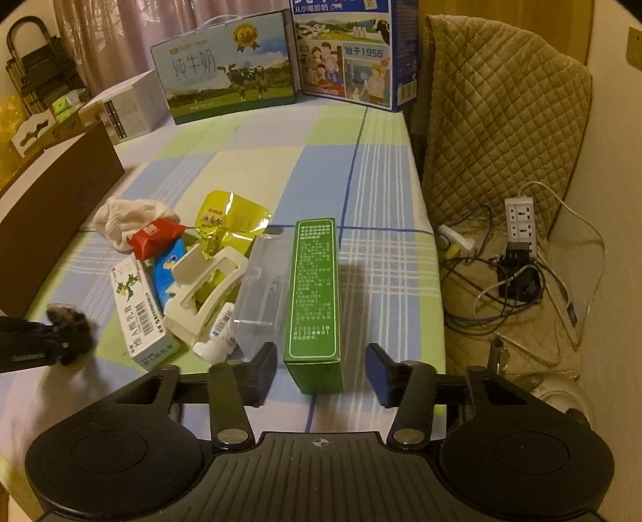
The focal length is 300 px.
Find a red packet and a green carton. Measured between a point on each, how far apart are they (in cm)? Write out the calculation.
Red packet: pixel (150, 241), depth ≈ 27.3 cm
Green carton: pixel (313, 332), depth ≈ 16.5 cm
Offset across the image ≈ 18.5 cm
Depth offset = 27.3 − 16.5 = 10.8 cm
Total distance = √(offset across the image² + depth offset²) = √(18.5² + 10.8²) = 21.4 cm
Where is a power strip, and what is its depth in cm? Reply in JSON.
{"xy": [520, 211], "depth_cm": 58.3}
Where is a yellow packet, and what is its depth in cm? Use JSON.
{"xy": [228, 220], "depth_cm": 28.0}
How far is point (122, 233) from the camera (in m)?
0.296
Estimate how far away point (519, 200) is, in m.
0.581
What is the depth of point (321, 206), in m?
0.322
